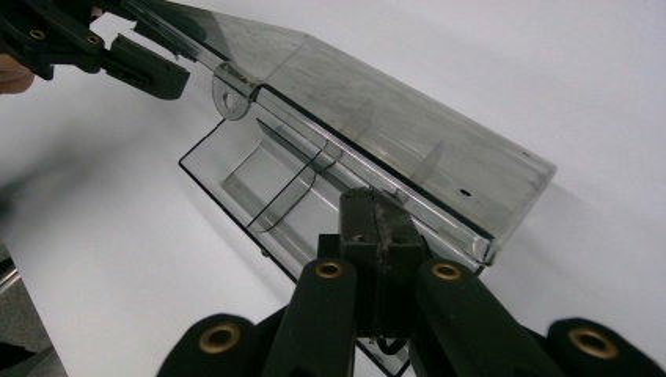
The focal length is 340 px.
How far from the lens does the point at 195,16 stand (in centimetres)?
22.2

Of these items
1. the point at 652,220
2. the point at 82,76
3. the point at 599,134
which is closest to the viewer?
the point at 652,220

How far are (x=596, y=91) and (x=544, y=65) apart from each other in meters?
0.038

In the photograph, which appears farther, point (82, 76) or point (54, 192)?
point (82, 76)

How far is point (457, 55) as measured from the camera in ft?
0.876

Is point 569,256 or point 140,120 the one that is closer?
point 569,256

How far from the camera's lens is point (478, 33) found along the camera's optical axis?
27.2cm

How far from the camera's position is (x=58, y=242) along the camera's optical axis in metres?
0.279

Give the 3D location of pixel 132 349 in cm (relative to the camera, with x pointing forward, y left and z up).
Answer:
(22.6, 13.3, -10.8)

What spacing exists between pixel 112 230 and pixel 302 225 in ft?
0.526

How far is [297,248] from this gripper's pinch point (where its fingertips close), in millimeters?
124

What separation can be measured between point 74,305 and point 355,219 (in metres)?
0.268

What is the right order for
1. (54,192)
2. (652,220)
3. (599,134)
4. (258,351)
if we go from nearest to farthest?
1. (258,351)
2. (652,220)
3. (599,134)
4. (54,192)

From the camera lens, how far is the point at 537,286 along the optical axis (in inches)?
7.47

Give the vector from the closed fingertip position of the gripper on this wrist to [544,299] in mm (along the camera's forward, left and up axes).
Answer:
(74, -108, -54)

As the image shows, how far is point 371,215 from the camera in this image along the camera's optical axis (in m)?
0.088

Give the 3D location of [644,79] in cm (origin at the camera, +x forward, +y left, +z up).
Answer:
(22.6, -20.8, 7.3)

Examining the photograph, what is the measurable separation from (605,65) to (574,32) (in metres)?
0.036

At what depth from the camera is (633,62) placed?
233 mm

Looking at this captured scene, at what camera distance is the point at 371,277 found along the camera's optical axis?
0.247 ft

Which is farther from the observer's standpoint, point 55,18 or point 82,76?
point 82,76

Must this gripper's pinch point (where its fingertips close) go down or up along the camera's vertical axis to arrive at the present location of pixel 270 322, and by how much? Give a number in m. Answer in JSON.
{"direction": "down", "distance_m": 0.018}

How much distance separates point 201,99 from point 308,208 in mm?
157

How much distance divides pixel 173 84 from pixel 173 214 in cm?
10.9

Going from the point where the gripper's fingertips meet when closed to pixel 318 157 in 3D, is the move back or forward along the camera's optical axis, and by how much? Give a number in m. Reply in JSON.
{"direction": "forward", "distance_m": 0.116}

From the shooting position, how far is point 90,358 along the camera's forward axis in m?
0.231

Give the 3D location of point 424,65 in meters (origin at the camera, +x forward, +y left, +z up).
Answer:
(0.270, -0.073, 0.098)
